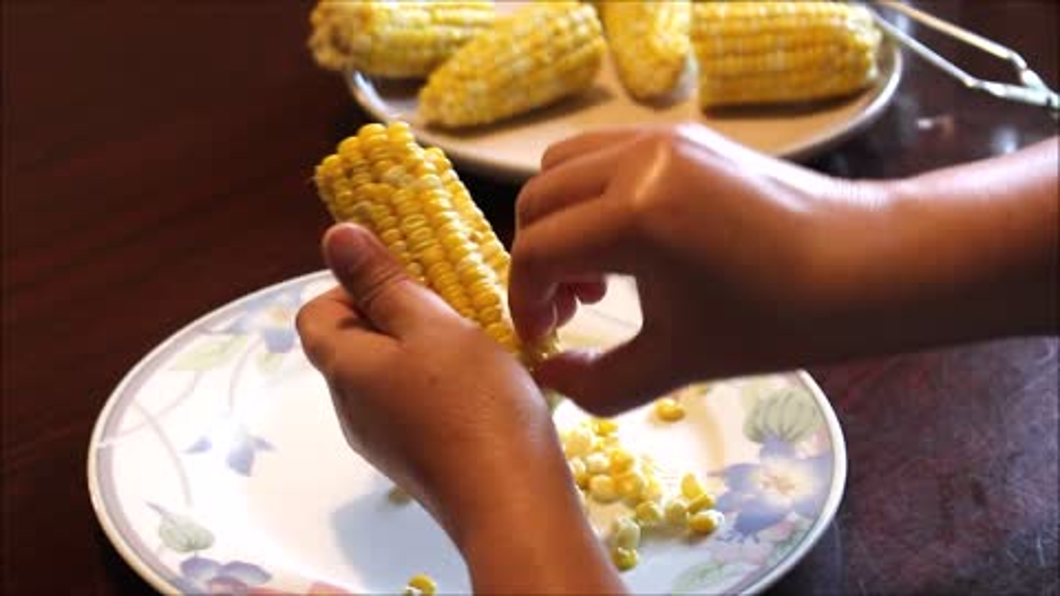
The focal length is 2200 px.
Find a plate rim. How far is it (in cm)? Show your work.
Pixel: (526, 173)
Edges: (372, 115), (893, 98)
Apparent span = sqrt((893 - 372)^2 + (115 - 98)^2) = 521 px
Real span: about 24.0 cm
Distance = focal length * real span / apparent span = 2200 * 24.0 / 521 = 101.3 cm
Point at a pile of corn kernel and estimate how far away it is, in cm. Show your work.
Pixel: (634, 486)
Edges: (566, 429), (707, 535)
Apparent span = sqrt((707 - 566)^2 + (535 - 429)^2) = 176 px
Real span: about 6.2 cm
Distance = focal length * real span / apparent span = 2200 * 6.2 / 176 = 77.5 cm
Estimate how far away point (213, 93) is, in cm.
107.2
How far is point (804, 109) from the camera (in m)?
1.02
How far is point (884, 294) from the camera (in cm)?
61.0
